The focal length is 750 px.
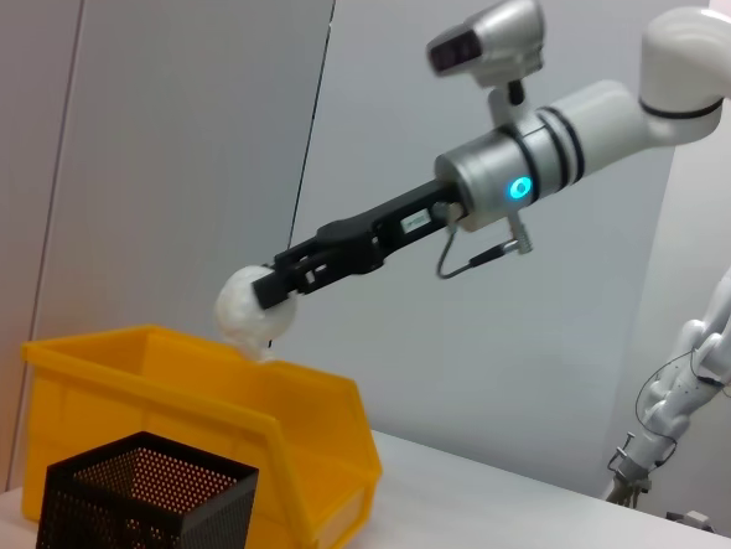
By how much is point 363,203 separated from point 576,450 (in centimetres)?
36.4

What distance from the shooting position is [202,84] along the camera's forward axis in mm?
665

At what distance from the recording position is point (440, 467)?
77.9 centimetres

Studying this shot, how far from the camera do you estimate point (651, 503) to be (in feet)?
8.067

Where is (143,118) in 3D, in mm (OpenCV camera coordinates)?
(-174, -123, 595)

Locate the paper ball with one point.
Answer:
(247, 309)

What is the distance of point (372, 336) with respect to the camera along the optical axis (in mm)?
883

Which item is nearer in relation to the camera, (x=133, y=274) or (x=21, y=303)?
(x=21, y=303)

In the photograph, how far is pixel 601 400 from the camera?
821 millimetres

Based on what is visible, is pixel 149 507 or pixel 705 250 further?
pixel 705 250

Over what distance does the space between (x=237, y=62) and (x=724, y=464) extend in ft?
7.345

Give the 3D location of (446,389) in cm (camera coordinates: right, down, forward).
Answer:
(9.3, 13.2, 86.2)

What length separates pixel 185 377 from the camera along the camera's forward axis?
0.588 meters

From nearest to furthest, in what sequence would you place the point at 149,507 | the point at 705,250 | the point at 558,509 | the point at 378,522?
the point at 149,507
the point at 378,522
the point at 558,509
the point at 705,250

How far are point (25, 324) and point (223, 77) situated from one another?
0.295 metres

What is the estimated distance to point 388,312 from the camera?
877mm

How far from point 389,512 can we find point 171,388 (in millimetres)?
268

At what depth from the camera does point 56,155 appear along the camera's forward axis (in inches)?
20.36
